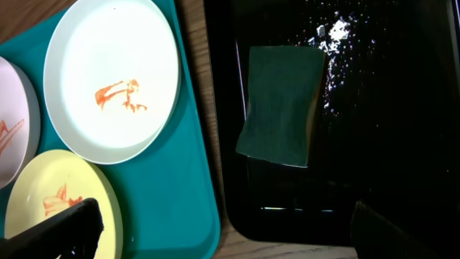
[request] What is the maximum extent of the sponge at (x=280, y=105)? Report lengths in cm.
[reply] About 9.0 cm.
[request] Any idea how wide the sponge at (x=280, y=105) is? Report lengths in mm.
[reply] Close to 52 mm.
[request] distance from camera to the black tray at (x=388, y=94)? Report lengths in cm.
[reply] Around 19.7 cm.
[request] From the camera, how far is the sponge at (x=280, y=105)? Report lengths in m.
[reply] About 0.201 m from the camera.
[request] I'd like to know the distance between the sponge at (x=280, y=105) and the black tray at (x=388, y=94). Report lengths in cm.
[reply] I get 8.2 cm.
